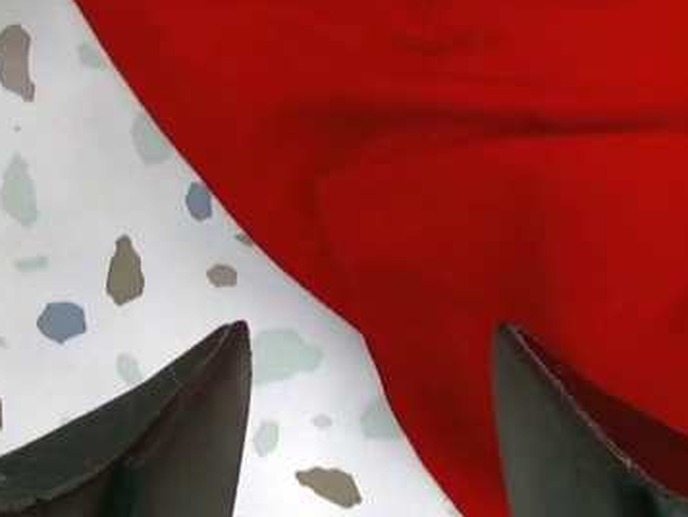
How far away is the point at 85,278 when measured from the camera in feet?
0.705

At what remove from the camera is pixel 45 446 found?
0.089 metres

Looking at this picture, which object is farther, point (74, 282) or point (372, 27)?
point (74, 282)

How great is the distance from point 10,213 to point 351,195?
0.323 ft

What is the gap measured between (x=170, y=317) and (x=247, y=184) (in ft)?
0.149

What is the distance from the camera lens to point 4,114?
0.682ft

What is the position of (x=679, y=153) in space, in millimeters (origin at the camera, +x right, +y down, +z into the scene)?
(76, -24, 169)

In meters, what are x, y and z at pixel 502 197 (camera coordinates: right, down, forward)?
(0.038, -0.015, 0.182)

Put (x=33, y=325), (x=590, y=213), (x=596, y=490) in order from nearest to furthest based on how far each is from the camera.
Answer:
(x=596, y=490)
(x=590, y=213)
(x=33, y=325)

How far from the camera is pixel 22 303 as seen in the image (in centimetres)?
22.1

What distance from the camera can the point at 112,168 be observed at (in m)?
0.205

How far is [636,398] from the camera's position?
18.6 cm

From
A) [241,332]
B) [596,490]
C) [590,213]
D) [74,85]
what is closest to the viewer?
[596,490]

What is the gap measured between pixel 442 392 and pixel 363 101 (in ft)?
0.253

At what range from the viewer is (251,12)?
0.183 m

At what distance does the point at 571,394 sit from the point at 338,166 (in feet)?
0.321

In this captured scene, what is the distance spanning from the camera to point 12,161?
0.211m

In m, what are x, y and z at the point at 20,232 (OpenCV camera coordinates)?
(-0.091, -0.007, 0.216)

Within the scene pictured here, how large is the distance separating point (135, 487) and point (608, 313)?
0.445ft

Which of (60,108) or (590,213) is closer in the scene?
(590,213)

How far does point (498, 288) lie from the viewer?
0.188m

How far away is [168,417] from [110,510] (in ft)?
0.081
